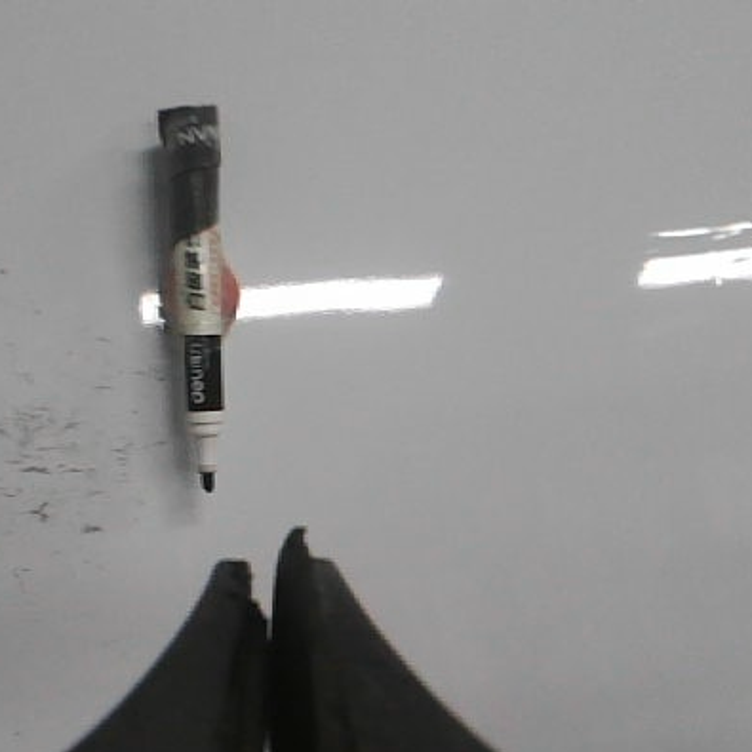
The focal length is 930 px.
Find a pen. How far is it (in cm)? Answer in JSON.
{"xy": [198, 290], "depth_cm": 33.4}
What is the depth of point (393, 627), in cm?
38.4
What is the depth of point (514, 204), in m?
0.382
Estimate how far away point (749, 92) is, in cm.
39.9
